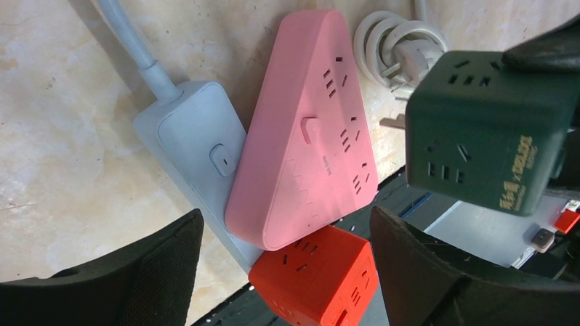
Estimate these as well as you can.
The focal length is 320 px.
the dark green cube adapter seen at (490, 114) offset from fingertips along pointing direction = 1.4 centimetres
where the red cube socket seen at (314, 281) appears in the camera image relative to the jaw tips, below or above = below
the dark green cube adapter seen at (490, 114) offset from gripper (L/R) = 7.8 centimetres right
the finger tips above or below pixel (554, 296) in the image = above
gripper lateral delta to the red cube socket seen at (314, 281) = 1.5 centimetres right
